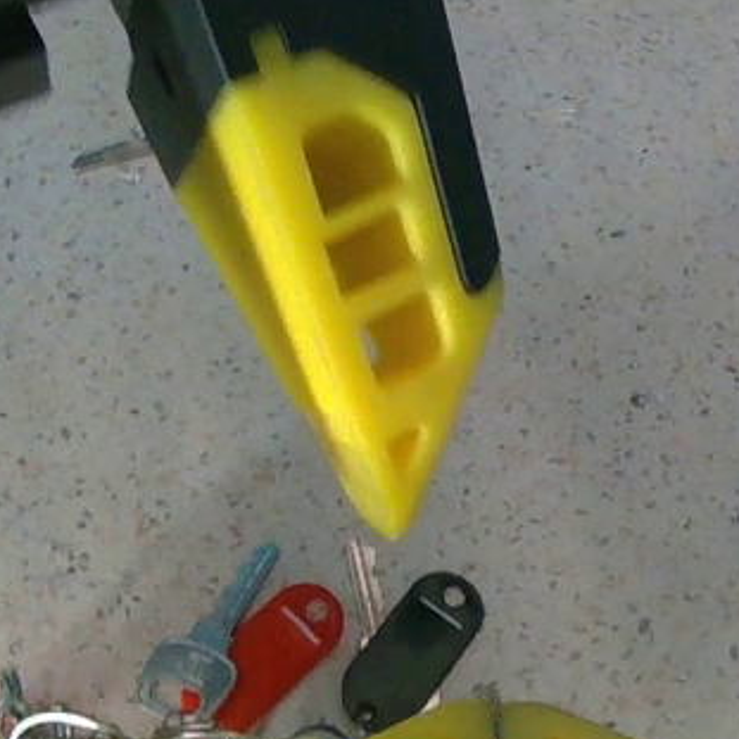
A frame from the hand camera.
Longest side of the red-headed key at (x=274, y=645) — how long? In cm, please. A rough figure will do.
4 centimetres.
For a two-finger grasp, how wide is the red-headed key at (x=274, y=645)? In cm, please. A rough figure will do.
2 centimetres.
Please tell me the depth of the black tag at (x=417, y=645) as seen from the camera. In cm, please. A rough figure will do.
25 centimetres.
